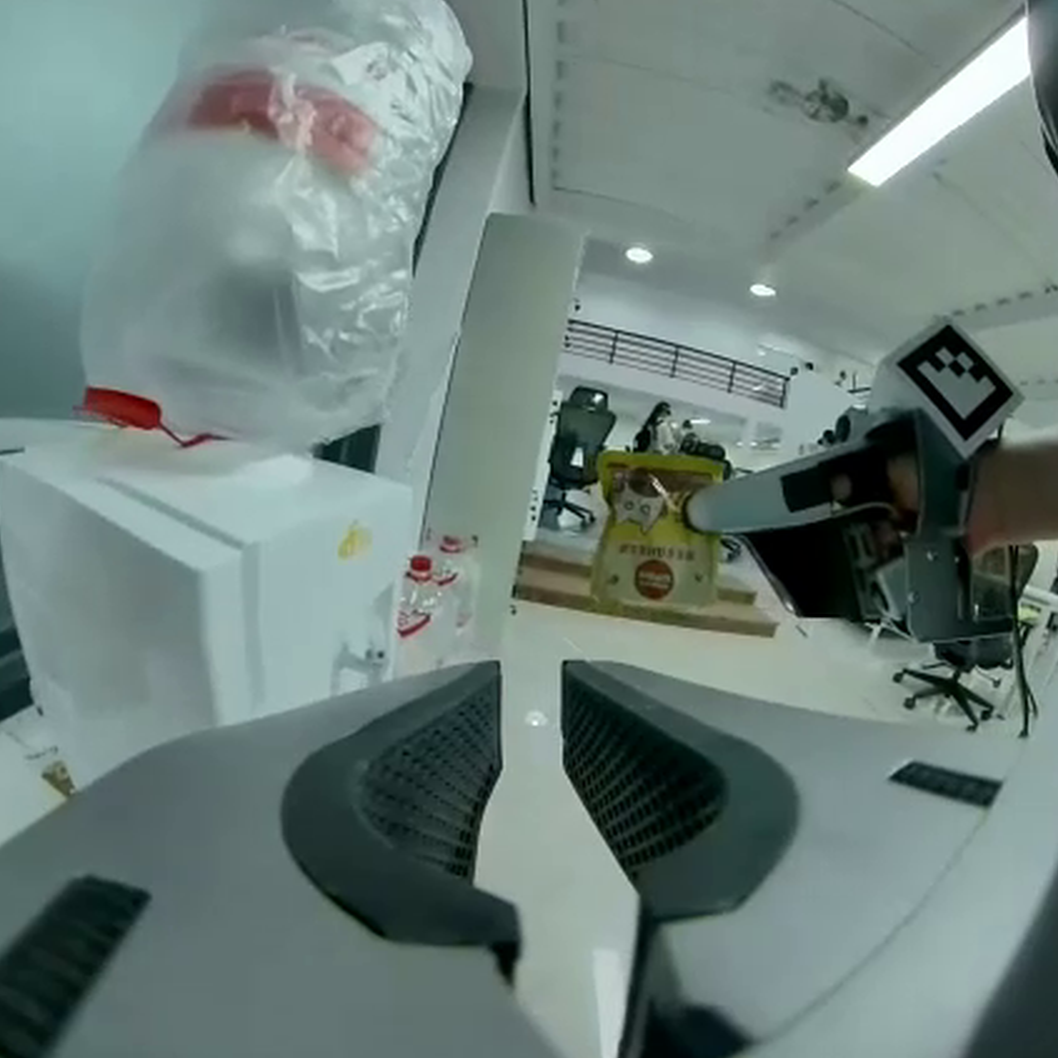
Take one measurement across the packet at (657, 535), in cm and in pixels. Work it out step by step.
Physical size ≈ 9.5 cm
Opposite edges: (652, 608), (663, 453)
Size in the image = √((663 − 652)² + (608 − 453)²) = 155 px
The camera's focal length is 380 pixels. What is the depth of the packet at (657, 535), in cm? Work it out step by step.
Distance = focal length × physical size / size in the image = 380 × 9.5 / 155 = 23.3 cm
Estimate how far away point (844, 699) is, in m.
1.805
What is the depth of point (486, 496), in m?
1.611
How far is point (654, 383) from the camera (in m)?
5.932
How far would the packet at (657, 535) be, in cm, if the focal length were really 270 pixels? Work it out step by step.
Distance = focal length × physical size / size in the image = 270 × 9.5 / 155 = 16.5 cm
